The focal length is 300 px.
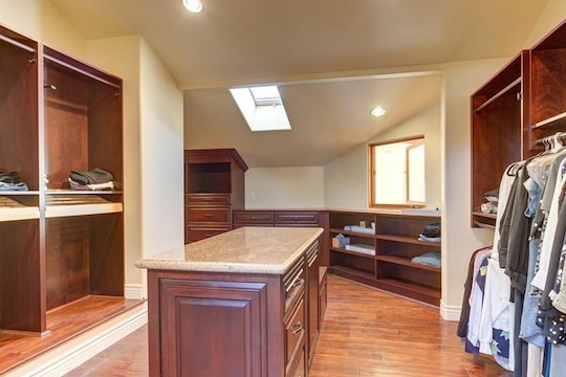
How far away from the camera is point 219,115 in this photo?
3.93 metres

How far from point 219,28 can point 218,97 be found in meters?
1.05

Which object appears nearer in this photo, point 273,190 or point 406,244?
point 406,244

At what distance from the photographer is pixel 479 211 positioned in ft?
8.12

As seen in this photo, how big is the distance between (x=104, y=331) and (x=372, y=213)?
294 centimetres

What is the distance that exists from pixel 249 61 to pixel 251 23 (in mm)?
414

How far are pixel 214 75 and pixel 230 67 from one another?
0.23 metres

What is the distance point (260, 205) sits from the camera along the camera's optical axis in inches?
204

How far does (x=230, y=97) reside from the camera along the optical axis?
3613mm

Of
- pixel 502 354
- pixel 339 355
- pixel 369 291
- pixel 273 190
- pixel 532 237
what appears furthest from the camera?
pixel 273 190

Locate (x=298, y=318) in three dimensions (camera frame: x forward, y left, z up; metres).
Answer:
(1.49, -0.08, -0.65)

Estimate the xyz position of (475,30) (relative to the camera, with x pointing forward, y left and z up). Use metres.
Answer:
(2.35, -1.53, 1.25)

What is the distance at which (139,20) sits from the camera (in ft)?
8.68

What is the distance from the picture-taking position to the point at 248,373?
1220mm

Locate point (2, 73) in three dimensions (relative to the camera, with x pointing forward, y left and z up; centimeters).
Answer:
(222, 191, 78)

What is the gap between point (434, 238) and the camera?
3084 mm

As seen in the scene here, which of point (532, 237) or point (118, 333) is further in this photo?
point (118, 333)

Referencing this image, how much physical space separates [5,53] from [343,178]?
3.81m

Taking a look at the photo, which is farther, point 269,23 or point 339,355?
point 269,23

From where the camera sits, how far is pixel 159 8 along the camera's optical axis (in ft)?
8.25

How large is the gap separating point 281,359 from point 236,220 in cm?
349

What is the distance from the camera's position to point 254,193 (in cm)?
519

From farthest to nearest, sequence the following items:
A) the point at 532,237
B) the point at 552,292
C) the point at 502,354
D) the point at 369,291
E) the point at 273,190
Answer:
the point at 273,190 > the point at 369,291 > the point at 502,354 > the point at 532,237 > the point at 552,292
